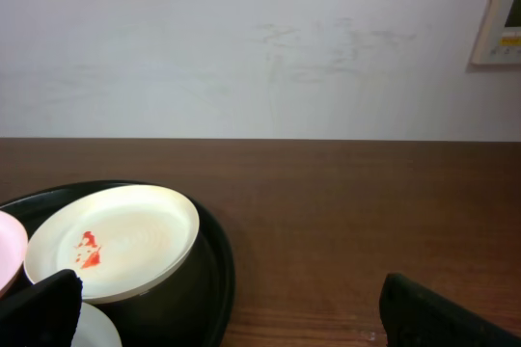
Work out where to send the fingers, relative to themselves, to reach the small tray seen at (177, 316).
1: left: 47 mm, up: 162 mm, forward: 128 mm
2: left: 47 mm, down: 162 mm, forward: 128 mm
3: right: 47 mm, down: 162 mm, forward: 128 mm
4: right: 47 mm, up: 162 mm, forward: 128 mm
-> 2
How far must I push the gripper forward so the fingertips line up with the plate seen at (119, 236)?
1: 1022 mm
2: 493 mm
3: 115 mm
4: 238 mm
-> 4
For alignment with the plate seen at (119, 236), is a left correction of the hand required?
1: Yes
2: No
-> 1
